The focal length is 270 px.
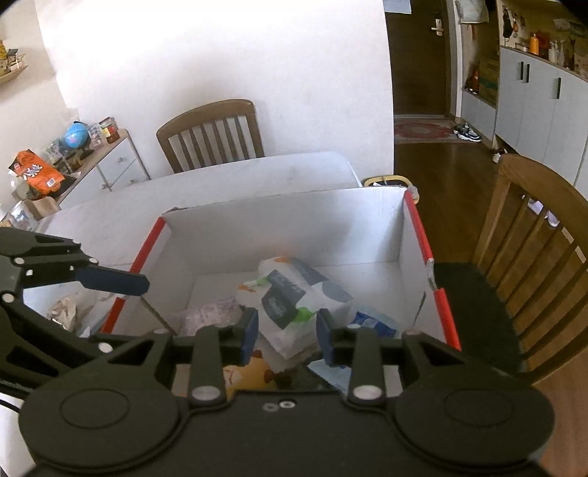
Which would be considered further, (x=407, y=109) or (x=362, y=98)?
(x=407, y=109)

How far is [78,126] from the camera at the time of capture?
100.4cm

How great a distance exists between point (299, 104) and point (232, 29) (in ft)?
1.498

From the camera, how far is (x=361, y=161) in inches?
49.70

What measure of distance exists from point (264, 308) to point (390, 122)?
1.164 m

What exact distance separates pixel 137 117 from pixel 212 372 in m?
1.443

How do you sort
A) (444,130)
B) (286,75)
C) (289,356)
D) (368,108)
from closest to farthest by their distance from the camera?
(289,356)
(286,75)
(368,108)
(444,130)

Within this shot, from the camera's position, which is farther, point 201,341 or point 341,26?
point 341,26

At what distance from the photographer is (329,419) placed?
4.8 centimetres

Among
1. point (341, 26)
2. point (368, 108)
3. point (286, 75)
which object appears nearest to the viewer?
point (341, 26)

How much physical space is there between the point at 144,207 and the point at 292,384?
20.44 inches

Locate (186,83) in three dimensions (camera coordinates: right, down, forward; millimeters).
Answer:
(-451, -746, 996)

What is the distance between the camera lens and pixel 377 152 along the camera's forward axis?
3.993ft

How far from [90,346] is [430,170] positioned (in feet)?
6.868

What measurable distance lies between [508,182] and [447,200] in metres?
1.161

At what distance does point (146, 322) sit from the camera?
253 millimetres

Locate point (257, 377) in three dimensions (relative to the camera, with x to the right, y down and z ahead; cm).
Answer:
(-2.5, 10.5, 21.0)

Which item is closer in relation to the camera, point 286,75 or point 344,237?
point 344,237

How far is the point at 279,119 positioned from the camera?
112.7 centimetres

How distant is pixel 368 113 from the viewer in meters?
1.079

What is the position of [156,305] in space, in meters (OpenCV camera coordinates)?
(-0.144, 0.060, 0.273)

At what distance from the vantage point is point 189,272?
0.352m

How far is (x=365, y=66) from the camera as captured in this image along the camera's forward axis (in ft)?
3.023
